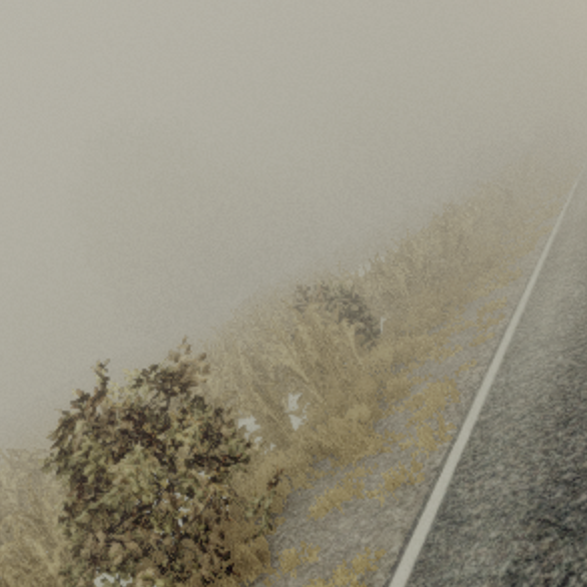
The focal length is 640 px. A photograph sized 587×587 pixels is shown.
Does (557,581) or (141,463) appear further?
(141,463)

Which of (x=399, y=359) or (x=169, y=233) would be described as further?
(x=169, y=233)

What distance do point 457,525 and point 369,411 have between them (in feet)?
12.1

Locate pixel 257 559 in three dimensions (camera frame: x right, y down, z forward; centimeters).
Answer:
(-36, 276, 646)

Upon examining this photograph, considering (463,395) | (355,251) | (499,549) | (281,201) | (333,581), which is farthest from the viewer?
(281,201)

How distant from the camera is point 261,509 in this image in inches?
311

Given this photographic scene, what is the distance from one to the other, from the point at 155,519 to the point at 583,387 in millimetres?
4525

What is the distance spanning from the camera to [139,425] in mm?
7106

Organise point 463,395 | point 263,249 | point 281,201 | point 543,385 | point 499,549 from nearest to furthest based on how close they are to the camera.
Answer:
point 499,549, point 543,385, point 463,395, point 263,249, point 281,201

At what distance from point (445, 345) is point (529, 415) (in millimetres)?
5298

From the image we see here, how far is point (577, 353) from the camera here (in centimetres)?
751

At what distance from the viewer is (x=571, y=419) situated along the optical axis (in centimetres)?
592

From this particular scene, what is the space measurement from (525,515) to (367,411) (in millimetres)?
4185

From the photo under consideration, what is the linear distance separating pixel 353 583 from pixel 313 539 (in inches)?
60.0

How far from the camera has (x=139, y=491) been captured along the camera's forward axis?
589 cm

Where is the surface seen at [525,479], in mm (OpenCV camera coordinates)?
(2014, 1618, 5298)

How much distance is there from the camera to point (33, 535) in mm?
8581

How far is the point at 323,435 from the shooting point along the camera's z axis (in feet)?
29.3

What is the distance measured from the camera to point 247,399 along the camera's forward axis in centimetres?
1080

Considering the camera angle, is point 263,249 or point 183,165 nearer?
point 183,165
